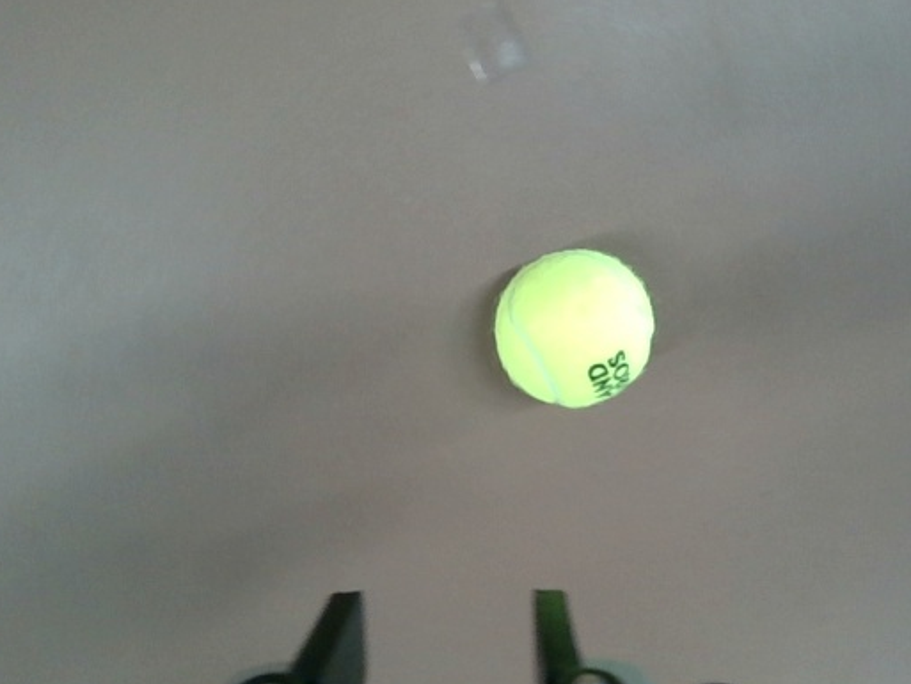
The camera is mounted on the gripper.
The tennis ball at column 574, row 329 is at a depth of 27.2 cm.
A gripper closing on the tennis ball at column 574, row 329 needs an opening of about 6.7 cm.
